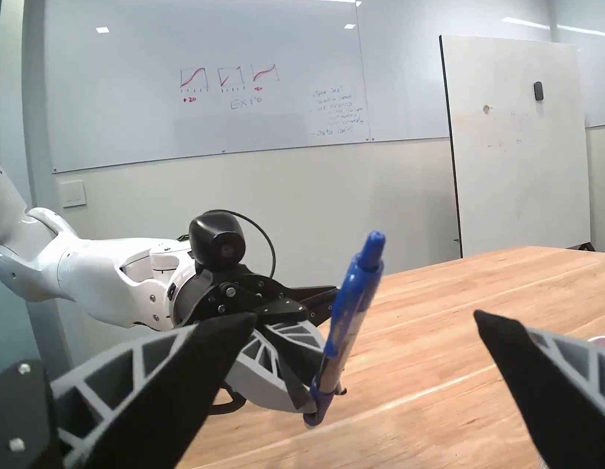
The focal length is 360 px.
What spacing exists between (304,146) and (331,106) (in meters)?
0.287

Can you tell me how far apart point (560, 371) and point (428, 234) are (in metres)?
2.332

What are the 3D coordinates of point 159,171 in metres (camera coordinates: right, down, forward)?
(-0.744, -0.322, 1.905)

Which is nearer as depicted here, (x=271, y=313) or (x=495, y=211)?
(x=271, y=313)

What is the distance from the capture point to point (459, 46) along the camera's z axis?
190.6 centimetres

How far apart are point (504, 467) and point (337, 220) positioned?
189.2 centimetres

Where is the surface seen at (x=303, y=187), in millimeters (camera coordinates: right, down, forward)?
(-1, -269, 2068)

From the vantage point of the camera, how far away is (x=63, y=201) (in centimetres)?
182.7

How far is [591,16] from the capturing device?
202.2 cm

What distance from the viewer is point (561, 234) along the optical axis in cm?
222.8

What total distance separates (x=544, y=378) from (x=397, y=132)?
2258 mm

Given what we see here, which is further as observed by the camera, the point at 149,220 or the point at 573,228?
the point at 573,228

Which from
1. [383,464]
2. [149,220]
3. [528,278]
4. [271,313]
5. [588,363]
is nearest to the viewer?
[588,363]

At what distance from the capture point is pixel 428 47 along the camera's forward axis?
84.42 inches

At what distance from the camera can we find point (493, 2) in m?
2.213

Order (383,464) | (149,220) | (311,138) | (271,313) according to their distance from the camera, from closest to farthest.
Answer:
1. (271,313)
2. (383,464)
3. (149,220)
4. (311,138)

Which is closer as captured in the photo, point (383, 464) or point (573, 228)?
point (383, 464)

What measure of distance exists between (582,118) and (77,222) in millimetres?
3247

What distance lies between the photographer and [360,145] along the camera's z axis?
211.5cm

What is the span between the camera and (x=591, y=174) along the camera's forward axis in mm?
2304

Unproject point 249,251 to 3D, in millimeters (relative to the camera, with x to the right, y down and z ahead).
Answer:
(-300, 91, 2035)

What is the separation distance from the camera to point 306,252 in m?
2.113

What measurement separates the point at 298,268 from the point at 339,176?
23.04 inches
